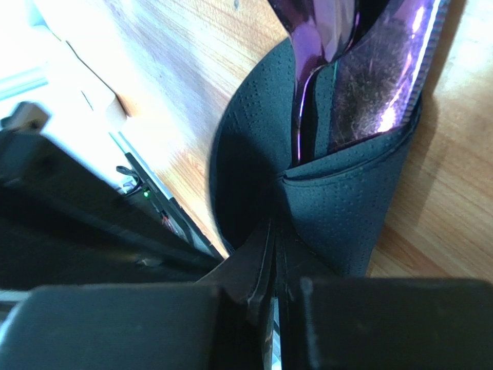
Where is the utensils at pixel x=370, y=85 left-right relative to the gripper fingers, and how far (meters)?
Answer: 0.019 meters to the right.
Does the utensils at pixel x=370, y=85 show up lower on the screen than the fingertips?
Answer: No.
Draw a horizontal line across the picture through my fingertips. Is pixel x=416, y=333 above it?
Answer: No.
